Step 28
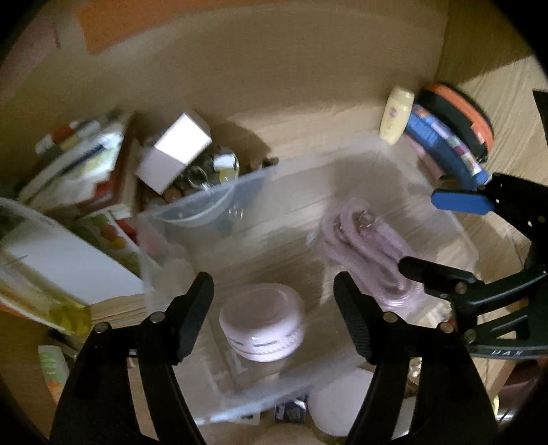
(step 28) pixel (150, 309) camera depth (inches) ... 4.3
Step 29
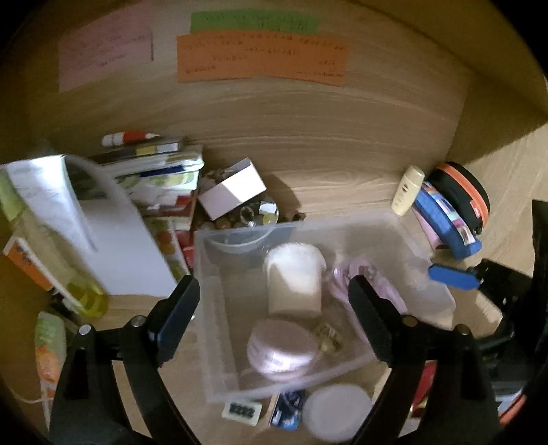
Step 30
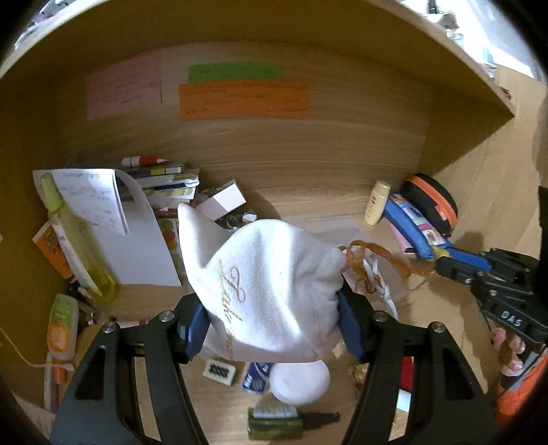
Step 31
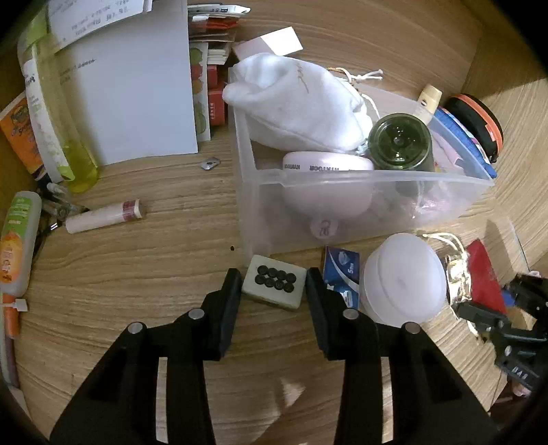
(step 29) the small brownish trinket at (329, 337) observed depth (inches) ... 7.7
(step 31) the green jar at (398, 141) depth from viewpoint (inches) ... 3.9
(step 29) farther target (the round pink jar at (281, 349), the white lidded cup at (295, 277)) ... white lidded cup
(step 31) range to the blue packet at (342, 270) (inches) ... 5.2
